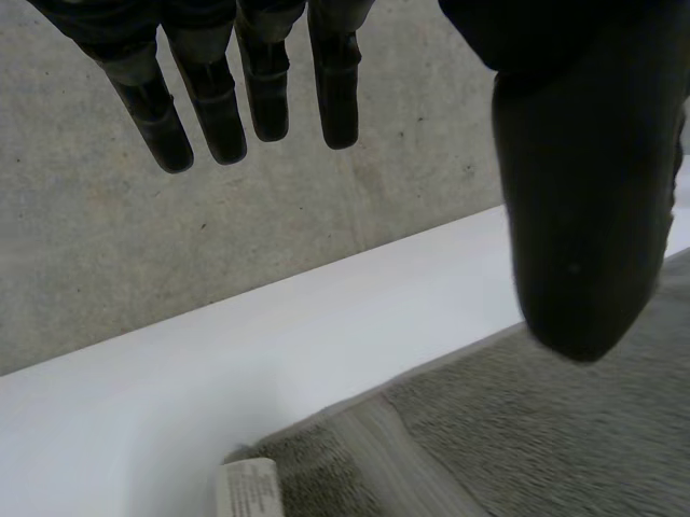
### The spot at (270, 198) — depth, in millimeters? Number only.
562

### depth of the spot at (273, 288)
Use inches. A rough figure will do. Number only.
22

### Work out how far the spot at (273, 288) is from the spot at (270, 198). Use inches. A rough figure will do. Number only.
5

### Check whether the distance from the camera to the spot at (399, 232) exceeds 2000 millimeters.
No

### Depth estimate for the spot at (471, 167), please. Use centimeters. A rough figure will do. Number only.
69

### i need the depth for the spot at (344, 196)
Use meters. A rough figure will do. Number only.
0.61

